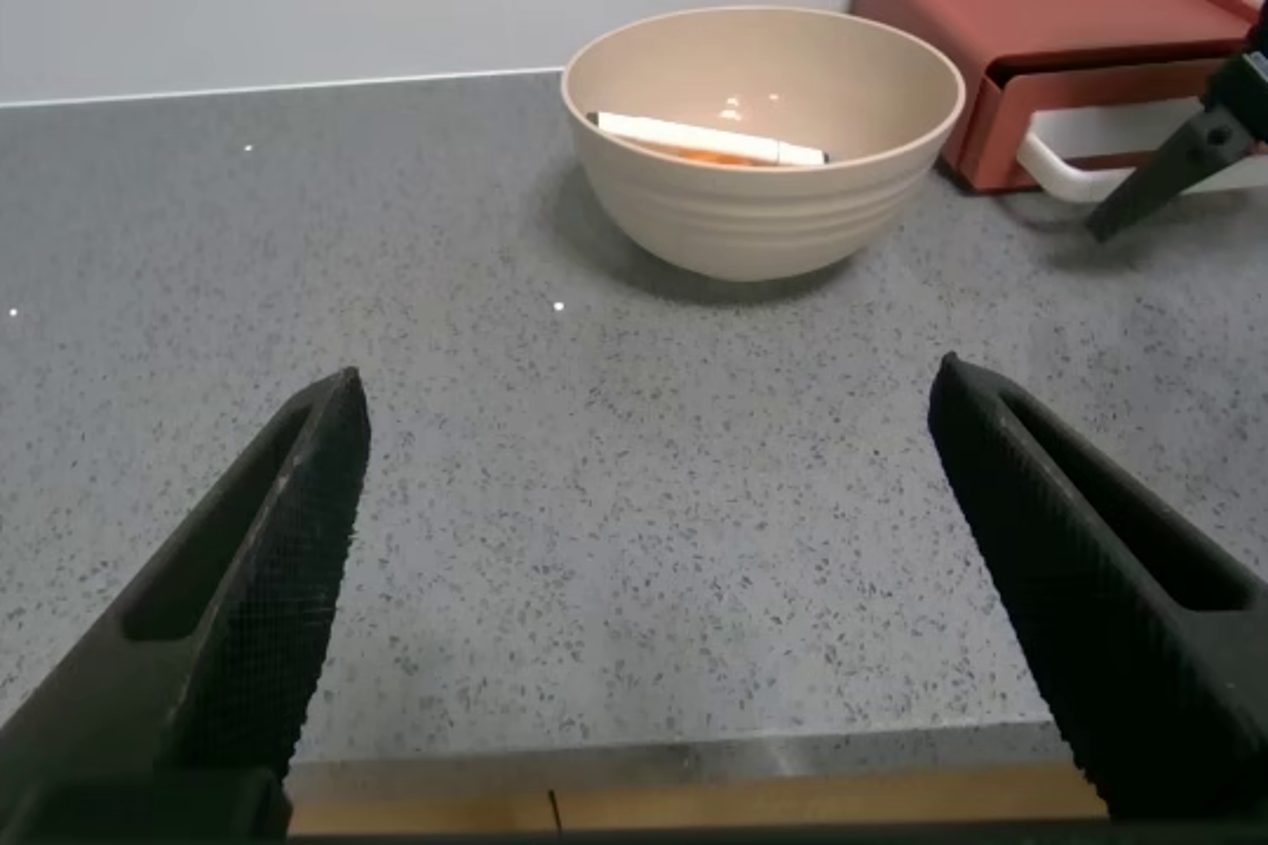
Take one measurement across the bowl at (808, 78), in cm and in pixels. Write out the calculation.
True span ≈ 16.5 cm
Edge pixels: (576, 144), (942, 144)
Span in the image = 942 - 576 = 366 px
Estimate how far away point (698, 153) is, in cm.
42.0
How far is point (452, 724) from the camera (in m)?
0.257
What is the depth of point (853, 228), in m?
0.360
